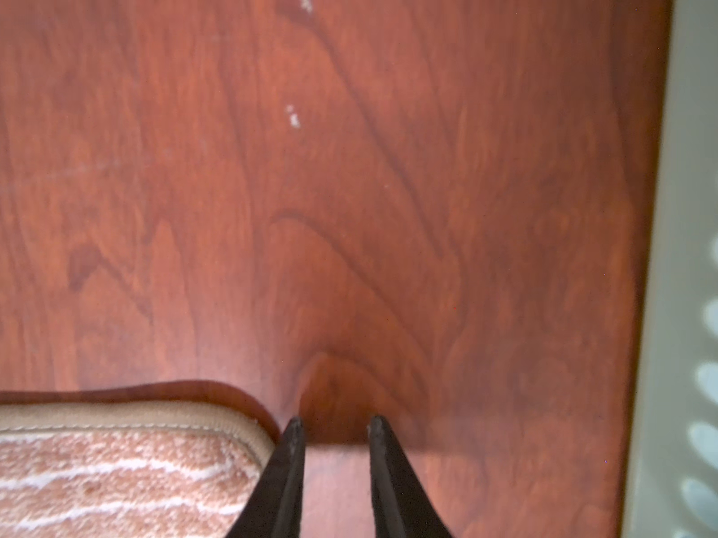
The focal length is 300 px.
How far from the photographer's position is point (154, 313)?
91 millimetres

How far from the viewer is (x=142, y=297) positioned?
3.56 inches

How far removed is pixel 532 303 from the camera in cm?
9.4

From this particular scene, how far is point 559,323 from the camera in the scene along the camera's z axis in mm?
95

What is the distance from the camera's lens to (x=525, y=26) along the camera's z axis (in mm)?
83

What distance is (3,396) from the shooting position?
0.093 metres

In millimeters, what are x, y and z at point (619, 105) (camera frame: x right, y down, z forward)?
(71, -42, 86)

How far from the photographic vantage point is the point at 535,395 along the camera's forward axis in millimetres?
98

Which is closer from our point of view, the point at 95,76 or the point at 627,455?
the point at 95,76

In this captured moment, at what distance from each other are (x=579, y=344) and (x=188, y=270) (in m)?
0.122

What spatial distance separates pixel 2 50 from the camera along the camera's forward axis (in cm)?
8.0

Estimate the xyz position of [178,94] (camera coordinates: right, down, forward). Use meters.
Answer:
(-0.052, -0.046, 0.083)

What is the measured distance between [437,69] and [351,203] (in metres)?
0.042

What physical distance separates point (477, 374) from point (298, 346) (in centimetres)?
5.7

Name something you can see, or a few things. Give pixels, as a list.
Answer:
- pale green perforated plastic basket (717, 279)

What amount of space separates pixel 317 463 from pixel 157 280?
7.5 cm
